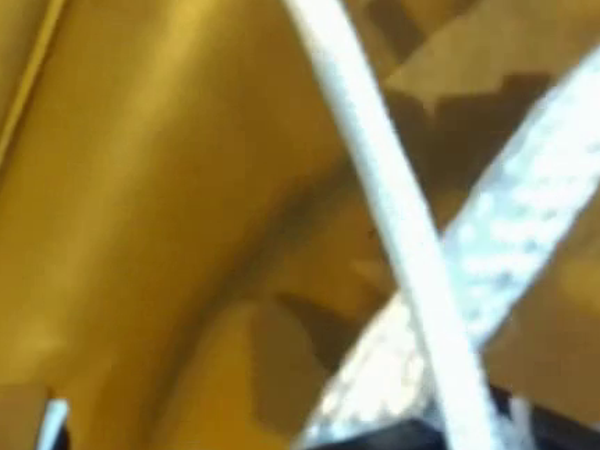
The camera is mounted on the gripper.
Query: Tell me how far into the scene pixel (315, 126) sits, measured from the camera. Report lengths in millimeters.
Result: 227
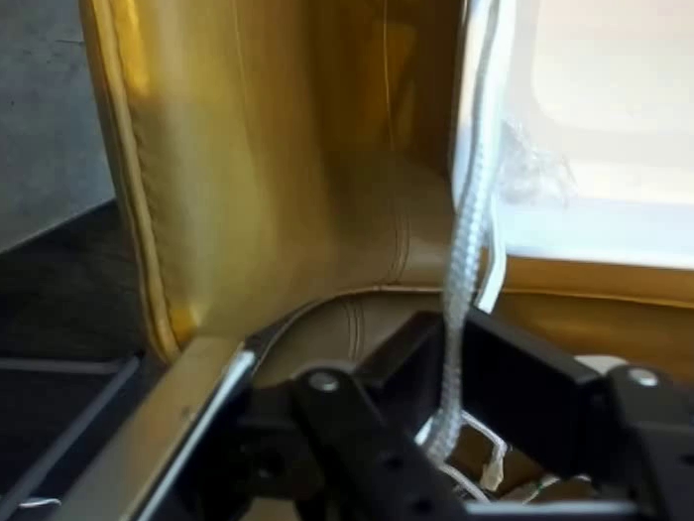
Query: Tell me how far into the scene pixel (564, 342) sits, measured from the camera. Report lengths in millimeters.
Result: 470
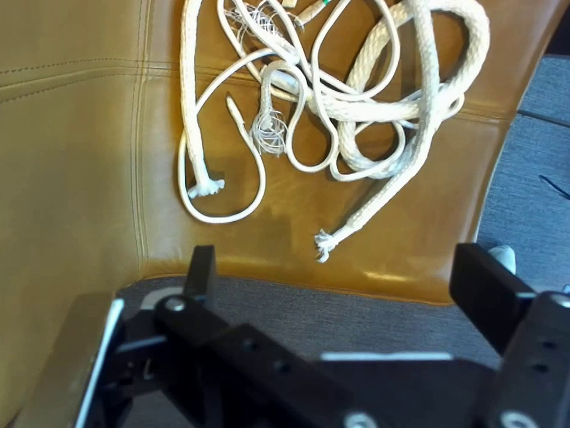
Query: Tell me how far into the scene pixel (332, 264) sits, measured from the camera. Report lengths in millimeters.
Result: 502
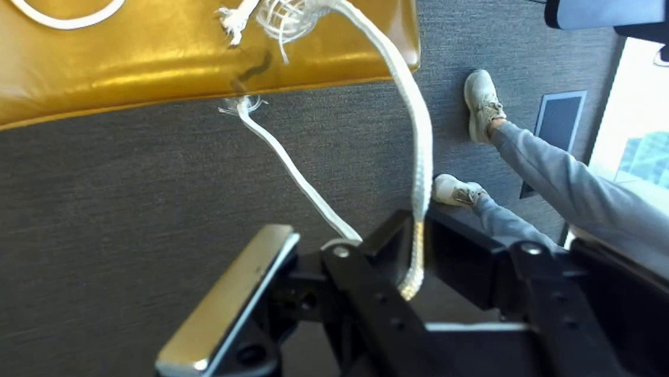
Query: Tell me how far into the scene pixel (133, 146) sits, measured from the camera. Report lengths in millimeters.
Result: 1146
